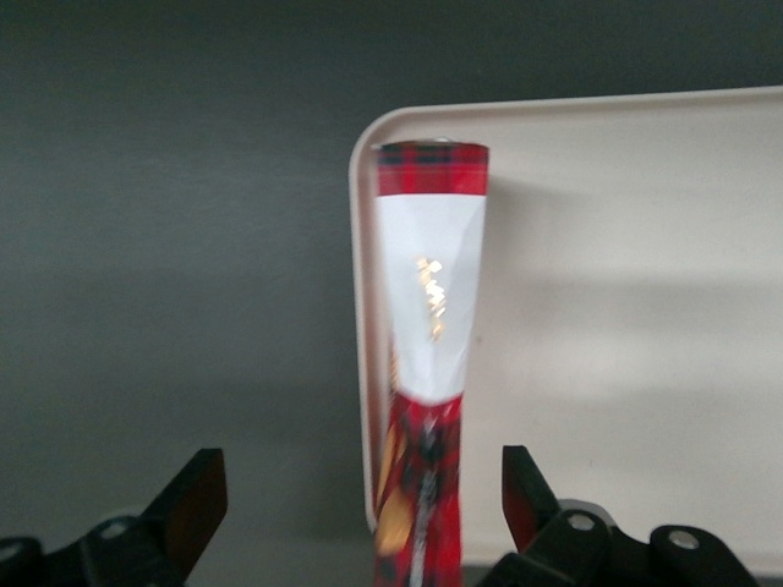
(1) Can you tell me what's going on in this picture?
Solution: A long package with red plaid ends and a white middle lies at the left side of a pale tray on a dark grey surface, with black gripper fingers reaching in from the bottom.
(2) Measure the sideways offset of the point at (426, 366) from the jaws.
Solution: Right by 23 millimeters.
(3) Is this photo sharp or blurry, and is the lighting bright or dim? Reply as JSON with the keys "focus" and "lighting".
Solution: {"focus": "blurry", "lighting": "dim"}
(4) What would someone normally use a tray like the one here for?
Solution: Holding or carrying things
